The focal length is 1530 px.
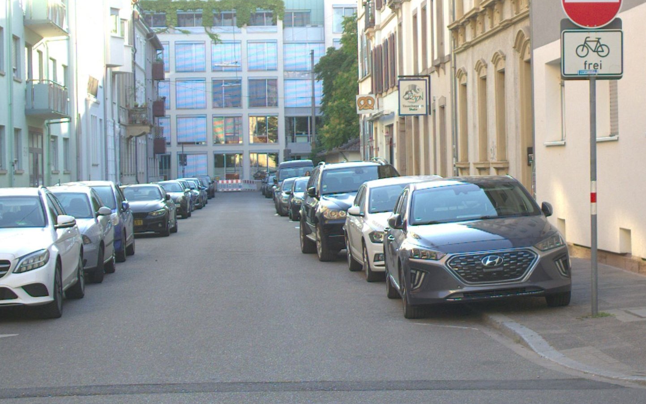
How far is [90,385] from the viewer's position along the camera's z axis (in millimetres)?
11412

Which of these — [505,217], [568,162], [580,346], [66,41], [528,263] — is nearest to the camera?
[580,346]

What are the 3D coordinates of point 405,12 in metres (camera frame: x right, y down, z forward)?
(2.86, -6.51, 52.91)

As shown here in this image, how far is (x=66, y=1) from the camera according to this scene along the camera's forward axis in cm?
4864

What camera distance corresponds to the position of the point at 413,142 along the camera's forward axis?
172ft

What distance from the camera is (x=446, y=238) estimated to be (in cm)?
1611

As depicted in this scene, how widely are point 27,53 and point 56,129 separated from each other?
7.06m

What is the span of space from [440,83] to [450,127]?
142 centimetres

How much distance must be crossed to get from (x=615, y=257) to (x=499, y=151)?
11.7m

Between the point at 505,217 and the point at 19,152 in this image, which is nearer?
the point at 505,217

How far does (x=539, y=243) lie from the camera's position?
1544cm

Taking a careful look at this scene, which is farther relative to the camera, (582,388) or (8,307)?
(8,307)

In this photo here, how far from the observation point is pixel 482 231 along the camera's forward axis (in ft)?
52.0

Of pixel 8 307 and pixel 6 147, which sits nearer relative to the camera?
pixel 8 307

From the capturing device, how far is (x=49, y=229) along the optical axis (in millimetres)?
17434

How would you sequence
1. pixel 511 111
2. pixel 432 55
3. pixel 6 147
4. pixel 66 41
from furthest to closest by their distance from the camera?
pixel 66 41 → pixel 432 55 → pixel 6 147 → pixel 511 111

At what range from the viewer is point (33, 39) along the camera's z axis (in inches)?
1850

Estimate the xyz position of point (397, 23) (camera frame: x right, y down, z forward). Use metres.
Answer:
(2.74, -6.51, 56.35)

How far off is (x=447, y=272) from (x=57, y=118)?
123ft

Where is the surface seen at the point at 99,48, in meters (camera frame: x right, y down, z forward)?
(-9.32, -6.38, 64.03)

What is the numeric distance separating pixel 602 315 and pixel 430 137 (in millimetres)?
31593

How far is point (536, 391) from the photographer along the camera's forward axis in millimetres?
10840

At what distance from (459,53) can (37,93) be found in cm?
1503
